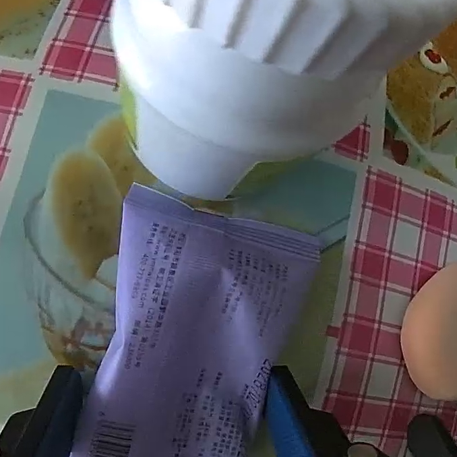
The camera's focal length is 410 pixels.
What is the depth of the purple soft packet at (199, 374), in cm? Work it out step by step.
Real span ≈ 3.9 cm
Edges: (108, 350), (265, 393)
Apparent span = √((265 − 108)² + (393 − 350)²) = 163 px
Depth = focal length × real span / apparent span = 410 × 3.9 / 163 = 9.8 cm
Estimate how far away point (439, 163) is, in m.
0.117
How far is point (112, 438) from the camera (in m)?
0.088
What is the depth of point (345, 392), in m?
0.110
